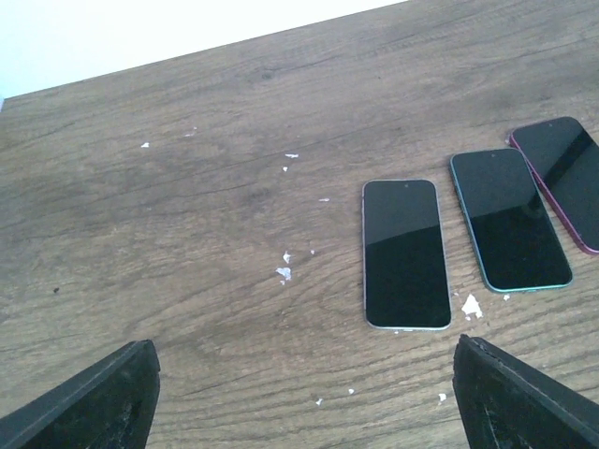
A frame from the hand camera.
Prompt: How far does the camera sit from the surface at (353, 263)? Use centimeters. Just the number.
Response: 33.8

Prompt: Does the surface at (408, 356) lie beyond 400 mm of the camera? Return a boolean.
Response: false

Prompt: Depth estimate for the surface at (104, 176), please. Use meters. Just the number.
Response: 0.430

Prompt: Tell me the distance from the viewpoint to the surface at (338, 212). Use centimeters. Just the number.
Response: 36.7

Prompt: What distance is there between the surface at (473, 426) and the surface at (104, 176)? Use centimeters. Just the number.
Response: 45.5

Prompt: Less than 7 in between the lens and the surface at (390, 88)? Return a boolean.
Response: false

